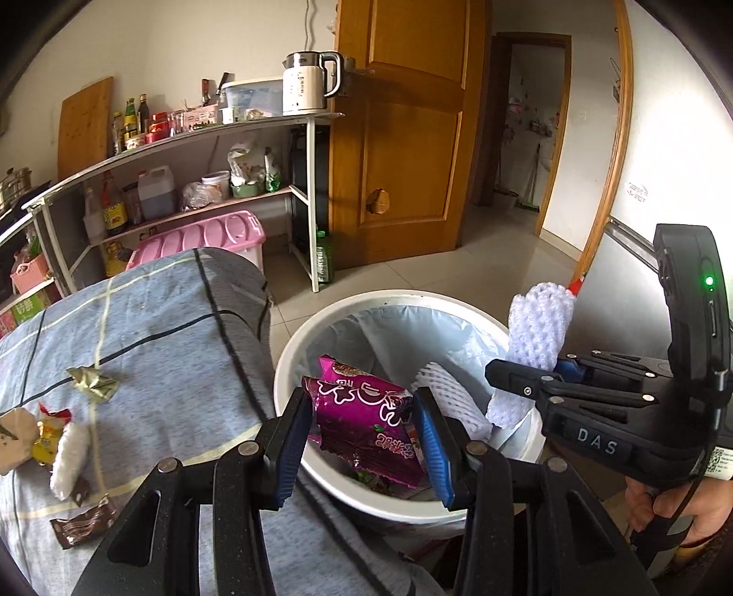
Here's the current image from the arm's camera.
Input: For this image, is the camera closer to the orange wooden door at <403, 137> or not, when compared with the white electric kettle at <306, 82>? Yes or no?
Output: No.
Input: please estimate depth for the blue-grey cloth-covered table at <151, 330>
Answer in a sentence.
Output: In this image, the depth of the blue-grey cloth-covered table at <151, 330> is roughly 24.5 cm.
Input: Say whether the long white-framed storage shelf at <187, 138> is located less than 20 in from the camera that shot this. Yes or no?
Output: No.
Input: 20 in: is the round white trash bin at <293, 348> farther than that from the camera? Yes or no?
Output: No.
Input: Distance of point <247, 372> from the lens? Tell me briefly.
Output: Measured from the camera, point <247, 372> is 22.2 cm away.
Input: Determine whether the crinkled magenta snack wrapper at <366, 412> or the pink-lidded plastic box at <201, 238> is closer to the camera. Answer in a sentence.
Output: Checking the crinkled magenta snack wrapper at <366, 412> against the pink-lidded plastic box at <201, 238>, the one with less depth is the crinkled magenta snack wrapper.
